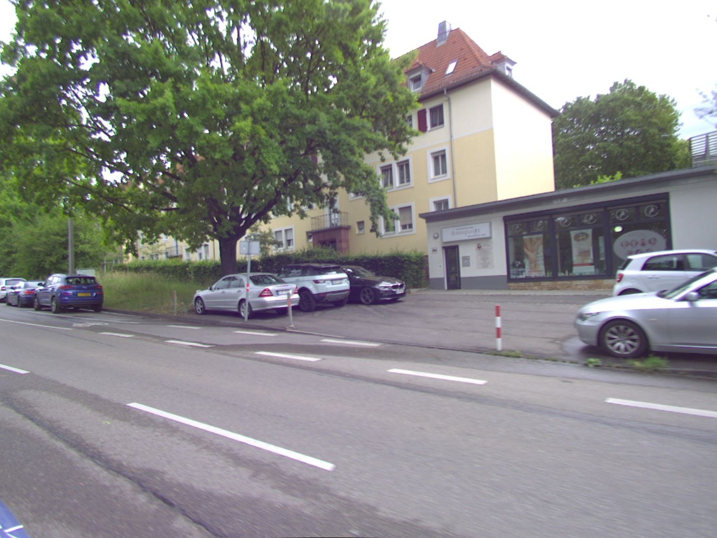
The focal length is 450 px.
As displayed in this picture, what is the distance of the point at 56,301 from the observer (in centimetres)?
1788

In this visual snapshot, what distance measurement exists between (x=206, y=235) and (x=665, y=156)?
34.6m

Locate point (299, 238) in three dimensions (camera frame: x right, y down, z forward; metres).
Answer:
(-4.53, -2.26, 34.08)

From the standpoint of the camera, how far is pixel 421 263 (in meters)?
22.8

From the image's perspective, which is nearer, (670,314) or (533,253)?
(670,314)

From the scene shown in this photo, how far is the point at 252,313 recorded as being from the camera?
535 inches

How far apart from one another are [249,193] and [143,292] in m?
10.5

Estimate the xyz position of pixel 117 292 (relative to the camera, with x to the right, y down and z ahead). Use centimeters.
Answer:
(-1390, 133, 2496)

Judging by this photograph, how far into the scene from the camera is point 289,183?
1912 centimetres

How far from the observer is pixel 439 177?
26.3m

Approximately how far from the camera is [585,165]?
3584 centimetres

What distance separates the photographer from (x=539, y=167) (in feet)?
94.8

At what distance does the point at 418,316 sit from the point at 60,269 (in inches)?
1201

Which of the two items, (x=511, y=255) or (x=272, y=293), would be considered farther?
(x=511, y=255)

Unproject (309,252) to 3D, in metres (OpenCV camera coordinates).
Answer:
(-3.68, -1.23, 33.32)

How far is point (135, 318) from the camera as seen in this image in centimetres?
1728

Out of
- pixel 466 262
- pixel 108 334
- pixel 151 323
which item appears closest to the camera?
pixel 108 334

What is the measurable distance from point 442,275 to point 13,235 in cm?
3869

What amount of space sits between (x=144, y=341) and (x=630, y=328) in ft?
33.6

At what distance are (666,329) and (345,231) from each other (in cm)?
2410

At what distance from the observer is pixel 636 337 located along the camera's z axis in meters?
7.60

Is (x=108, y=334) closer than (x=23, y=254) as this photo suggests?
Yes

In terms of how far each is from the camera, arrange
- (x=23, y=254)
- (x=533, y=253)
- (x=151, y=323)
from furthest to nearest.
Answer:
(x=23, y=254) → (x=533, y=253) → (x=151, y=323)
